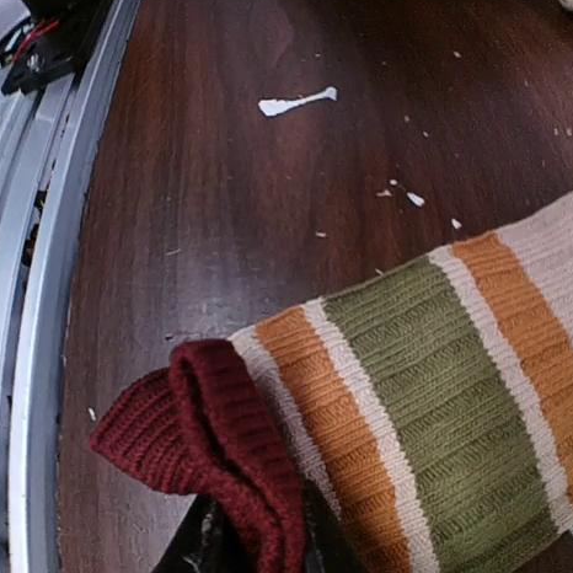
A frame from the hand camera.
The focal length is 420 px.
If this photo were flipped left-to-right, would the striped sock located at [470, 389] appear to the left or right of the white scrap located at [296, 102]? Left.
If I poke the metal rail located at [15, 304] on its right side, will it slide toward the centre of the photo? No.
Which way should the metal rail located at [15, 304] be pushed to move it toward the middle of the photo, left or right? Right.
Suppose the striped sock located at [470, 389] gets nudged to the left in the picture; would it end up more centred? Yes.
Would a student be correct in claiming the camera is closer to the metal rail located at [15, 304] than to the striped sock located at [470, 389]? No.
